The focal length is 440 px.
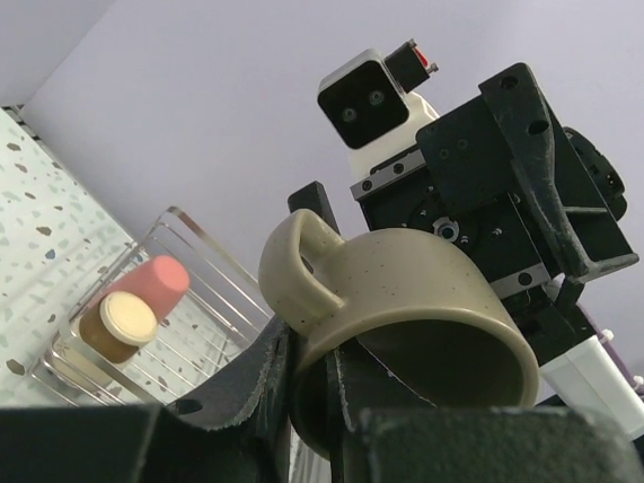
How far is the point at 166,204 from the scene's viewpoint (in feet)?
2.499

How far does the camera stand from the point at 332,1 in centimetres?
62.7

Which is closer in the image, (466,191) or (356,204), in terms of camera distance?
(466,191)

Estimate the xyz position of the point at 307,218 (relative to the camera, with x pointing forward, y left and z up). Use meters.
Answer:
(0.126, 0.004, 0.007)

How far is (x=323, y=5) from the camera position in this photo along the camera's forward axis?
63.0 centimetres

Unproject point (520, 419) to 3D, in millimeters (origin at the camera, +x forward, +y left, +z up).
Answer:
(33, -15, -13)

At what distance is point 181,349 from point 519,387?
613 mm

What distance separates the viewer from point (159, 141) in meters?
0.728

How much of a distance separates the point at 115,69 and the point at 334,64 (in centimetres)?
34.6

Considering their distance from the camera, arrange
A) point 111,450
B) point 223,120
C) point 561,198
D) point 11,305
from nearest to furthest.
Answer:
point 111,450 → point 561,198 → point 11,305 → point 223,120

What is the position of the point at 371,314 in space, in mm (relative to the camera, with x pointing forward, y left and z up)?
(98, -11, -16)

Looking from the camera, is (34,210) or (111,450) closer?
(111,450)

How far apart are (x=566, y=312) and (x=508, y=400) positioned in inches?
8.72

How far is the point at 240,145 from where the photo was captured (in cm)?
71.3

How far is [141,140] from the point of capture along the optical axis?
28.78 inches

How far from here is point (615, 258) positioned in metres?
0.166

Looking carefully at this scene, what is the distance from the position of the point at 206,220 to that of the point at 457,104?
0.447 metres

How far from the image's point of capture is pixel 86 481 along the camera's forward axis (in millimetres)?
35

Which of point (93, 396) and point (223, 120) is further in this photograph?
point (223, 120)

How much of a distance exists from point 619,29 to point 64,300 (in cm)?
80.1

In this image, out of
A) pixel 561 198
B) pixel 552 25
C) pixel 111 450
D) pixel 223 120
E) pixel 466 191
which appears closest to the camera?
pixel 111 450

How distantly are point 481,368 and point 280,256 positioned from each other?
68mm

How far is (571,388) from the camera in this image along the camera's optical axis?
1.194ft
